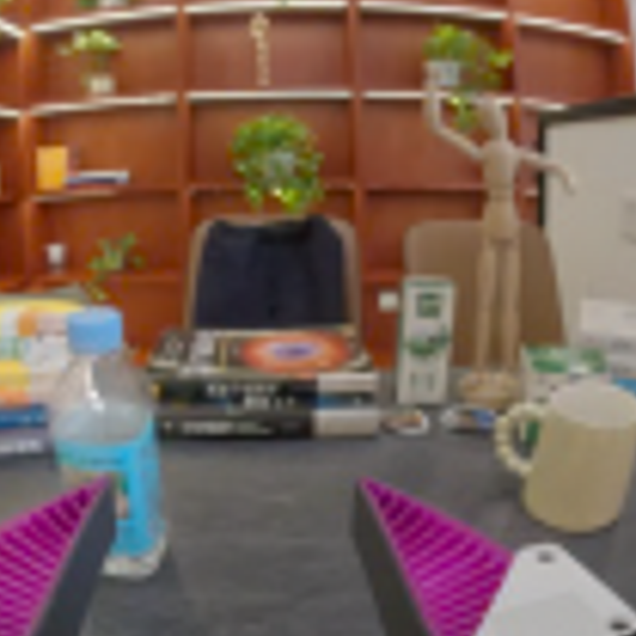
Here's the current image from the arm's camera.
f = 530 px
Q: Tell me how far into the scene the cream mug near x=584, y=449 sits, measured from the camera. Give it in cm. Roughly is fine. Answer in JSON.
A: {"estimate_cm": 33}
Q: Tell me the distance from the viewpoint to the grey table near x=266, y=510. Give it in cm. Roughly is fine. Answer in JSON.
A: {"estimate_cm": 38}
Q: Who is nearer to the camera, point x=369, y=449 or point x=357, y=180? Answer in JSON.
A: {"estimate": "point x=369, y=449"}
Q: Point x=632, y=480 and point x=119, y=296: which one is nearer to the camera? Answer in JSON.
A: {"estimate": "point x=632, y=480"}
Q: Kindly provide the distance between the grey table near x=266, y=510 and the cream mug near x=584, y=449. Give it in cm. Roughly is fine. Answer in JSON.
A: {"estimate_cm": 23}
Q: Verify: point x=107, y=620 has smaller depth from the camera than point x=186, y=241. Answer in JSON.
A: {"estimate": true}
